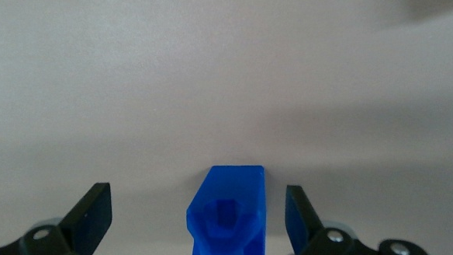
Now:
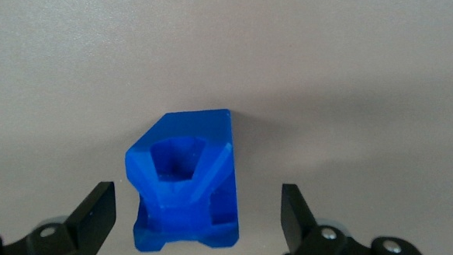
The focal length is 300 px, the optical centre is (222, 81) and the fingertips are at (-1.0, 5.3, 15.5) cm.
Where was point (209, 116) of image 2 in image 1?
[246, 175]
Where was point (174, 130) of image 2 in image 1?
[220, 190]
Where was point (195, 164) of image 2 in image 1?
[234, 222]
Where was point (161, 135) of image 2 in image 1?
[210, 195]
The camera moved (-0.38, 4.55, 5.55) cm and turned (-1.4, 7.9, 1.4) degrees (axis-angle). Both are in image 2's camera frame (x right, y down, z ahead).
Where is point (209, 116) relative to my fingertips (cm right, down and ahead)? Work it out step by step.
Same point in image 1: (246, 175)
Lens distortion: small
With the camera's turn undone = (246, 175) rotated by (1.4, -7.9, -1.4) degrees = (207, 167)
Shift in y = 167 − 116 = 51 px
Pixels from centre = 167 − 81 = 86 px
Depth = (focal length × move down − pixels from centre × move ahead) / shift = (300 × 4.55 − 86 × 5.55) / 51 = (1365 − 477.3) / 51 = 887.7 / 51 = 17.4 cm
Right of the camera = (x − centre x) × depth / focal length = (209 − 222) × 17.4 / 300 = -0.8 cm
Down from the camera = (y − centre y) × depth / focal length = (116 − 81) × 17.4 / 300 = 2.0 cm
Offset = (right, down, depth) − fingertips = (-0.8, 2.0, 17.4) − (-1.0, 5.3, 15.5) = (0.2, -3.3, 1.9) cm
Would the fingertips close on that exact spot? no
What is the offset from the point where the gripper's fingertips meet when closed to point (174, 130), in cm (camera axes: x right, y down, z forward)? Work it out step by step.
Same point in image 1: (220, 190)
Lens distortion: small
With the camera's turn undone = (220, 190) rotated by (1.4, -7.9, -1.4) degrees = (181, 183)
Shift in y = 183 − 130 = 53 px
Pixels from centre = 183 − 81 = 102 px
Depth = (focal length × move down − pixels from centre × move ahead) / shift = (300 × 4.55 − 102 × 5.55) / 53 = (1365 − 566.1) / 53 = 798.9 / 53 = 15.1 cm
Right of the camera = (x − centre x) × depth / focal length = (174 − 222) × 15.1 / 300 = -2.4 cm
Down from the camera = (y − centre y) × depth / focal length = (130 − 81) × 15.1 / 300 = 2.5 cm
Offset = (right, down, depth) − fingertips = (-2.4, 2.5, 15.1) − (-1.0, 5.3, 15.5) = (-1.4, -2.8, -0.4) cm
Would the fingertips close on that exact spot? no
